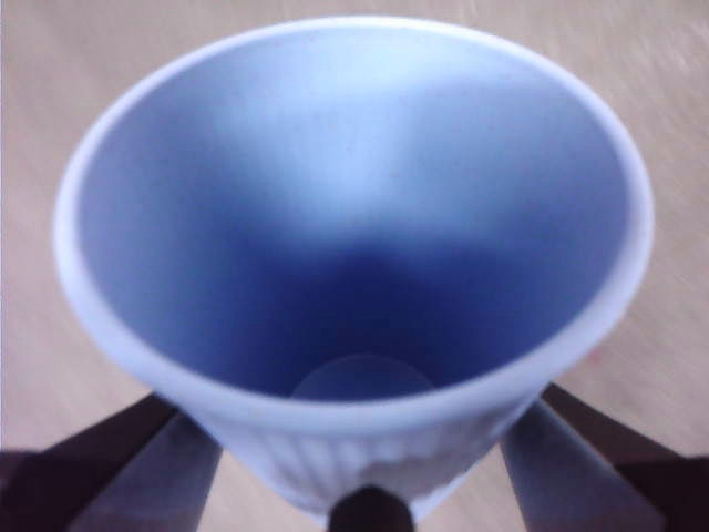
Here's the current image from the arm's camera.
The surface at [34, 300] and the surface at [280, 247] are 146 mm apart.
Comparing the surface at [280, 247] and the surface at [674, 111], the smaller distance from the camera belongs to the surface at [280, 247].
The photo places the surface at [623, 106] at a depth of 276 mm.
